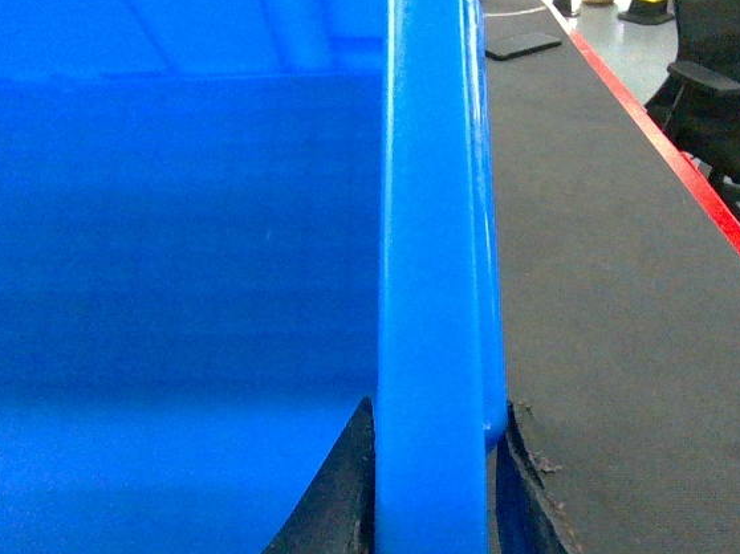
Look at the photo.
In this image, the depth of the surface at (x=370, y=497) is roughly 73 mm.
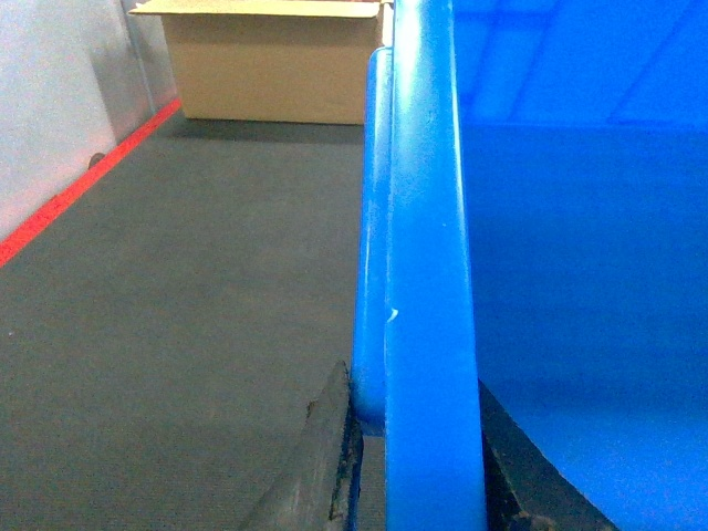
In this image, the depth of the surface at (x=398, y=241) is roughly 80 mm.
